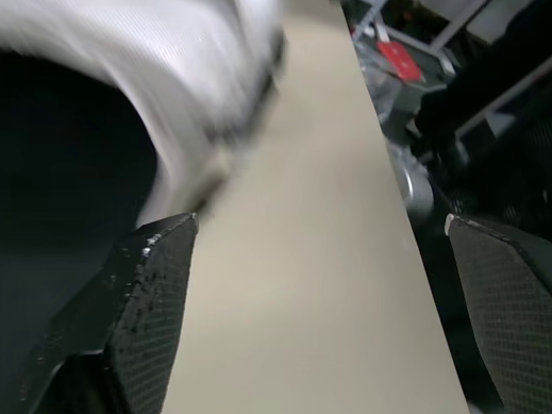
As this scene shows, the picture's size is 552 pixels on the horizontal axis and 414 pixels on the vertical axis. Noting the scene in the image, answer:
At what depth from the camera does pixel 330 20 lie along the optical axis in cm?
29.5

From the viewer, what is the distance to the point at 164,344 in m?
0.076

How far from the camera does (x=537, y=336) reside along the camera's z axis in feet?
0.218

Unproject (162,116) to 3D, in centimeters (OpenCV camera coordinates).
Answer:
(-3.0, -2.4, 11.0)

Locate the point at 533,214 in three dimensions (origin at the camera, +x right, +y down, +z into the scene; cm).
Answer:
(20.4, 0.6, 32.3)

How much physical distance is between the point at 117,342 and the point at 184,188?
2.61 inches

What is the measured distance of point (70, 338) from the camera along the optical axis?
59 millimetres

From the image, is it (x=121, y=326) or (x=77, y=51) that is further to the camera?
(x=77, y=51)

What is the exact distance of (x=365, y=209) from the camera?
0.688 ft

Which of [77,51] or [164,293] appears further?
[77,51]

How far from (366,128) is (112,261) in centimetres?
20.4

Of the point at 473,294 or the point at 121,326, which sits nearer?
the point at 121,326

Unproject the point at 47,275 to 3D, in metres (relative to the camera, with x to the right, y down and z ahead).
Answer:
(-0.065, 0.019, 0.119)

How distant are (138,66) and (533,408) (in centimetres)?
11.2

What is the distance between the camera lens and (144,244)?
0.243 feet

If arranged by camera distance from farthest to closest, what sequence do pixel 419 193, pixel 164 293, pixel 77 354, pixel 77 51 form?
pixel 419 193
pixel 77 51
pixel 164 293
pixel 77 354

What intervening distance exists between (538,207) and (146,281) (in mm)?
337

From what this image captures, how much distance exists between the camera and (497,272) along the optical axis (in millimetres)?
79

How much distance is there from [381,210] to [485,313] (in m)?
0.134

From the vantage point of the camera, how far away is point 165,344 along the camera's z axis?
7.6 centimetres

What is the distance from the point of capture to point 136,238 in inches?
3.02

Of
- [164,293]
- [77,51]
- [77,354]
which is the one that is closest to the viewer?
[77,354]

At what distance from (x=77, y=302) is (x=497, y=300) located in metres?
0.074
